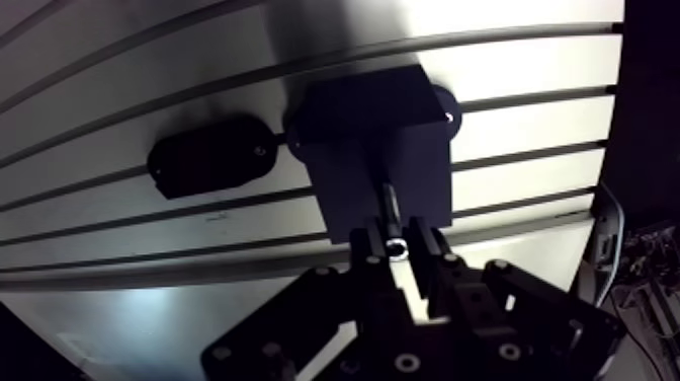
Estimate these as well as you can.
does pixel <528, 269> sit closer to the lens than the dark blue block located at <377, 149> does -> No
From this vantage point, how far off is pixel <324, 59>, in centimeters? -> 23.6
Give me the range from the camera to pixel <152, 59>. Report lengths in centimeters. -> 23.0
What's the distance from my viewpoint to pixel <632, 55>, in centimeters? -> 102.7
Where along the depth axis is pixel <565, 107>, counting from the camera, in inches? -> 9.6
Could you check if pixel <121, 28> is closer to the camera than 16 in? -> Yes
